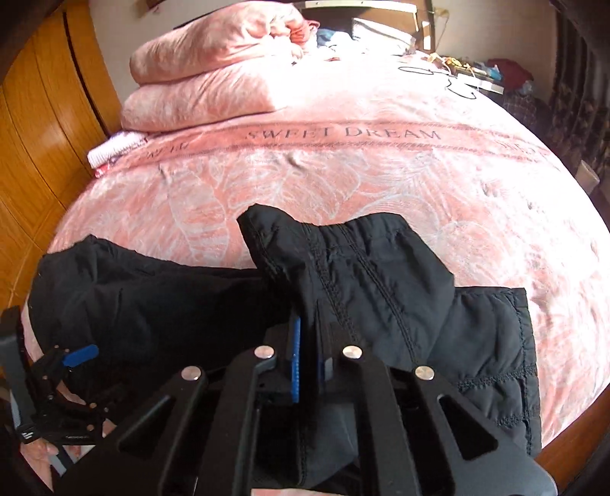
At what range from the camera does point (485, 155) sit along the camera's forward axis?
34.3 cm

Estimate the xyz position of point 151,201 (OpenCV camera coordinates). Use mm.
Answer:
(-303, -95, 376)

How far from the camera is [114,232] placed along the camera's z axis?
0.343 metres

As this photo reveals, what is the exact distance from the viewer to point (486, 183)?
0.294 m

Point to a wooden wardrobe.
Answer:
(34,133)

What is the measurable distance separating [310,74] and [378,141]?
0.596m

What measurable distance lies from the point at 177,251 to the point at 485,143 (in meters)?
0.636

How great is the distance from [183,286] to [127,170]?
0.561 meters

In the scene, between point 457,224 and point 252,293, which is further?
point 457,224

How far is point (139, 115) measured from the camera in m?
0.530

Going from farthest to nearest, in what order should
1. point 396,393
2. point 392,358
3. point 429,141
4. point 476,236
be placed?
point 429,141 → point 476,236 → point 392,358 → point 396,393

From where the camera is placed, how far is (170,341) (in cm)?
18.2

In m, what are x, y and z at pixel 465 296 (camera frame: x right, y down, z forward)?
(0.156, 0.045, 0.189)

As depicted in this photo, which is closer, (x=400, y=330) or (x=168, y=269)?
(x=400, y=330)

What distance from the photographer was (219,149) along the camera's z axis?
440 millimetres

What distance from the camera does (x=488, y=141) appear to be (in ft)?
1.233

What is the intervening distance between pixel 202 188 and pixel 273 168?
0.126 m

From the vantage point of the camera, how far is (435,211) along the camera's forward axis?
0.273 m
